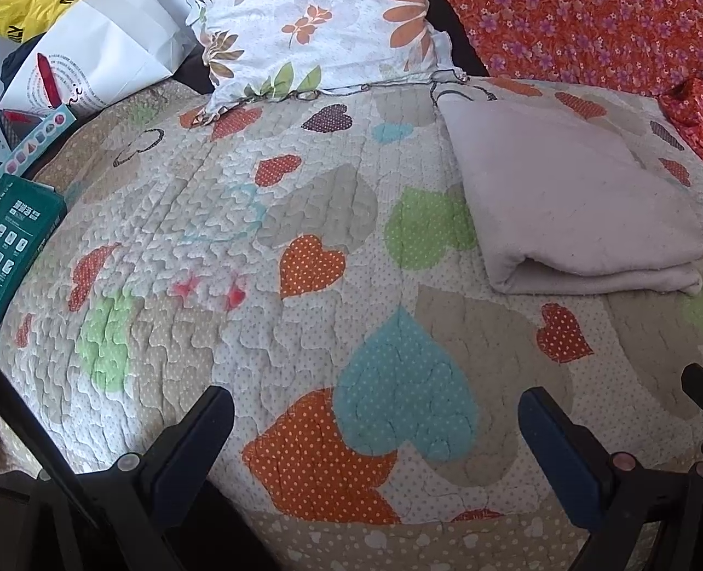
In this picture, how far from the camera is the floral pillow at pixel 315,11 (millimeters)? ~394 mm.
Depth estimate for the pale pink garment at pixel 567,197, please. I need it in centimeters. ~21.3 cm.
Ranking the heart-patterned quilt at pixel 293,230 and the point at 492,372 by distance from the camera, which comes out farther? The heart-patterned quilt at pixel 293,230.
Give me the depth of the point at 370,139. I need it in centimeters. ~37.2 cm.
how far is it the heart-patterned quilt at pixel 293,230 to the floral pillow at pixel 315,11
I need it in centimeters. ~39.3 cm.
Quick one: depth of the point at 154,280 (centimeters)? ~27.5 cm.
